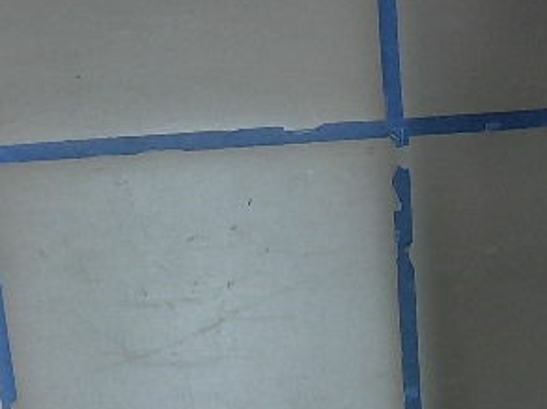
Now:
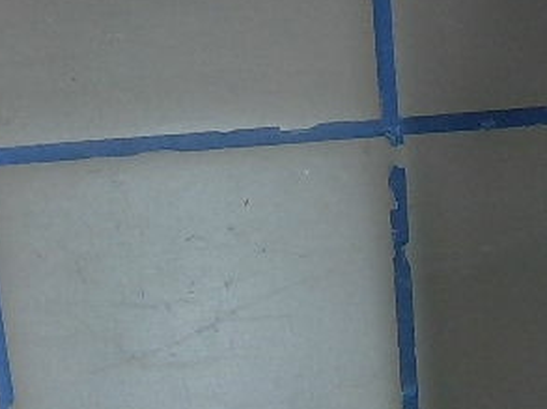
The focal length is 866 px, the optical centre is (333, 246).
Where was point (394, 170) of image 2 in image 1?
[398, 171]
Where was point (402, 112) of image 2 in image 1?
[406, 114]
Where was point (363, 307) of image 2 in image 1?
[366, 308]
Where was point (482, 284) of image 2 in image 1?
[486, 286]
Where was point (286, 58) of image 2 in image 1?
[291, 58]
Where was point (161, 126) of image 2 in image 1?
[165, 125]
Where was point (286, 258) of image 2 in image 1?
[289, 258]
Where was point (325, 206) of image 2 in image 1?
[329, 206]
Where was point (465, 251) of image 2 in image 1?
[469, 252]
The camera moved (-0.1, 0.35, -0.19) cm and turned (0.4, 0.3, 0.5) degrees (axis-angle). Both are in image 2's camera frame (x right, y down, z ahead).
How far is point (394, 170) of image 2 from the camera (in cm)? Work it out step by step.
Same point in image 1: (398, 171)
Lens distortion: small
With the camera's turn undone = (398, 171) rotated by (-0.4, -0.3, -0.5) degrees = (393, 177)
Shift in y = 177 - 170 = 7 px, too small to triangulate
Estimated depth: about 48.8 cm
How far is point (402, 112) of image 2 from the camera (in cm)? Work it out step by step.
Same point in image 1: (406, 114)
Lens distortion: small
With the camera's turn undone = (406, 114) rotated by (-0.4, -0.3, -0.5) degrees = (400, 120)
Shift in y = 120 - 112 = 8 px, too small to triangulate
Estimated depth: about 48.2 cm
